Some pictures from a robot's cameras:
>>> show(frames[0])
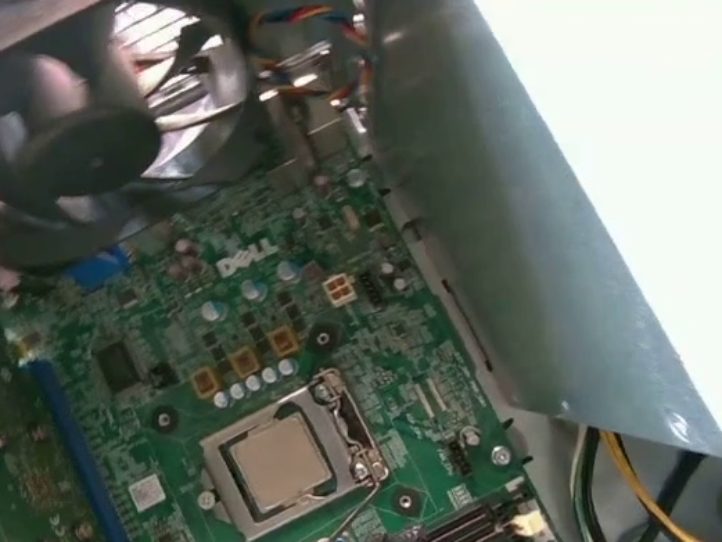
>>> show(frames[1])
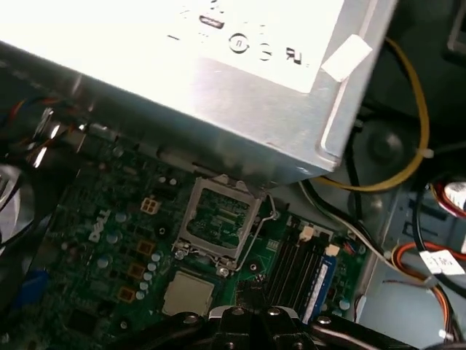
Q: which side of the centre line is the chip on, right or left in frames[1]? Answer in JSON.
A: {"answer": "left"}
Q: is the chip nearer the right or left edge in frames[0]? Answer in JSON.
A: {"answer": "left"}
